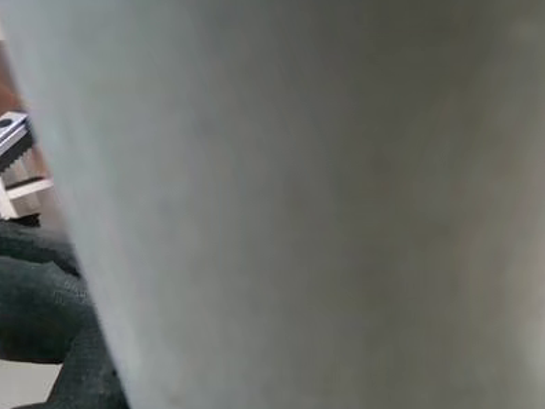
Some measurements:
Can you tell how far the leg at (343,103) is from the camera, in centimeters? 4.5 centimeters
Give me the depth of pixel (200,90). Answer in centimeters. 4.6 centimeters
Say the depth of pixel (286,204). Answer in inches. 2.0 inches
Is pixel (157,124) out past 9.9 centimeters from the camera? no
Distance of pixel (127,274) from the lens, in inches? 2.4 inches
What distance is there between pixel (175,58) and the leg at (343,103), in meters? 0.014 meters
